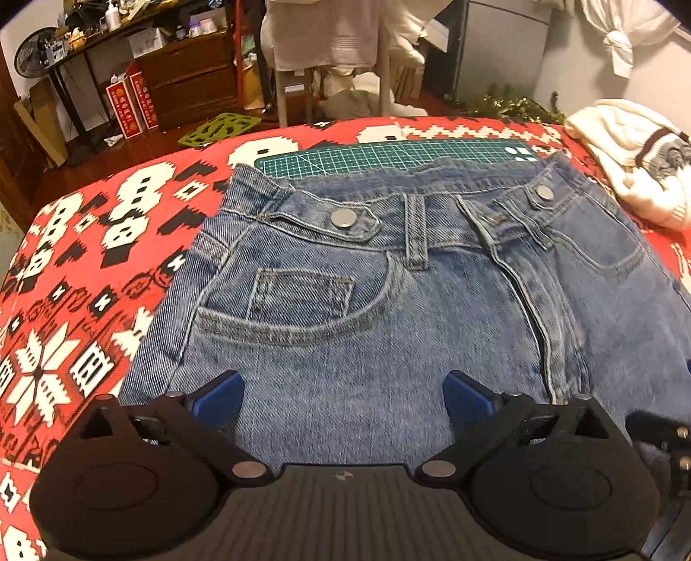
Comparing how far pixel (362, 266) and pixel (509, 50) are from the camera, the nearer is pixel (362, 266).
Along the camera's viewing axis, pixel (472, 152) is 11 inches out.
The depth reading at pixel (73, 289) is 8 inches.
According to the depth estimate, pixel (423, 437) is 5 inches from the camera.
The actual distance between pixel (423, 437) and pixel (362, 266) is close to 4 inches.
